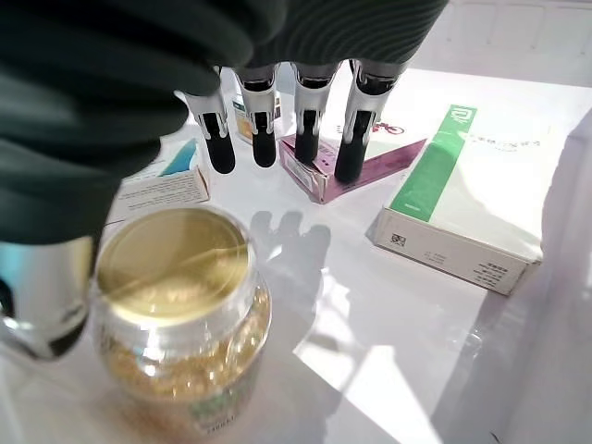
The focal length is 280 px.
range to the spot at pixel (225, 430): 142mm
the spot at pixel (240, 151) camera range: 281mm
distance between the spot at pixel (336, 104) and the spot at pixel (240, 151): 136mm
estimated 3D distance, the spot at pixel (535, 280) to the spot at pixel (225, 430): 202mm
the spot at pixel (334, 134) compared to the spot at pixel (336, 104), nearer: The spot at pixel (334, 134)
